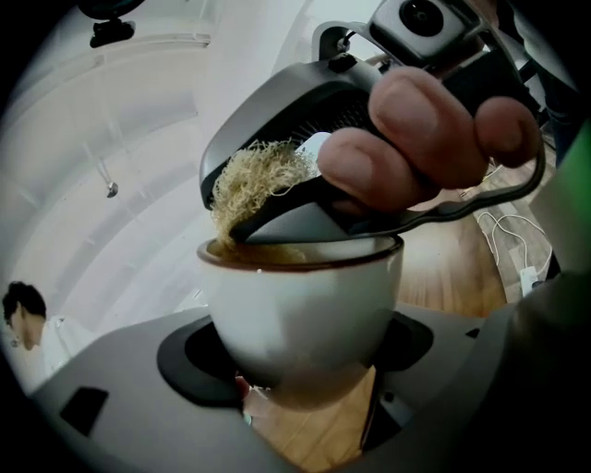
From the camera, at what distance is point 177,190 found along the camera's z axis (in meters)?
2.52

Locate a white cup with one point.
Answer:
(305, 306)

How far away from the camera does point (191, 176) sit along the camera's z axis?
269.0 centimetres

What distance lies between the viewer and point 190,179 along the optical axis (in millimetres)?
2697
